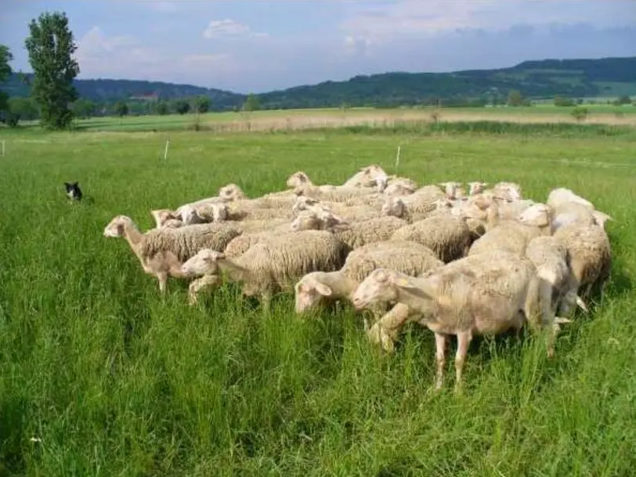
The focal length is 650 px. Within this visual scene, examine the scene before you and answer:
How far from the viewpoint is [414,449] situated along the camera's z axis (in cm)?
466

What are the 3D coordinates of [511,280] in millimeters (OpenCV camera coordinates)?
(1818, 389, 6086)

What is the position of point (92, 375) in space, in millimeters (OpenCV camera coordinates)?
(-1833, 1116, 5281)

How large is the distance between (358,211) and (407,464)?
684 centimetres

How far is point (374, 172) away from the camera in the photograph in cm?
1673

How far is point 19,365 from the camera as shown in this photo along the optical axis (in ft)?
17.8

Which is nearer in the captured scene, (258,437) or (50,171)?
(258,437)

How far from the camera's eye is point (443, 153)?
3412 cm

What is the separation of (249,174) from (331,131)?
40.4 m

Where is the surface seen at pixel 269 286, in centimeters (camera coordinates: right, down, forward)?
(-58, 57, 775)

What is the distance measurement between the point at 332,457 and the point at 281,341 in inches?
64.2

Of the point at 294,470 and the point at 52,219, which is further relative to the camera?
the point at 52,219

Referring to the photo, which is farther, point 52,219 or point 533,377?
point 52,219

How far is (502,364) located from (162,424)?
2833mm

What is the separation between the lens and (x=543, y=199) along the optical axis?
14773 mm

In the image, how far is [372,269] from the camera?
722 centimetres

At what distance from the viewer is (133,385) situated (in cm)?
514

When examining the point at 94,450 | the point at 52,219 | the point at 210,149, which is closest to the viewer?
the point at 94,450

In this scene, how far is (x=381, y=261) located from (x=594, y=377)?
2.70 m

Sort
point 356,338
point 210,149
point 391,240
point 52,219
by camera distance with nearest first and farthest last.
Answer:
point 356,338, point 391,240, point 52,219, point 210,149

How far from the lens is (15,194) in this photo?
15055 mm

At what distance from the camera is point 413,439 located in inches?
189

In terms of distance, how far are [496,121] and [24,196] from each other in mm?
53481
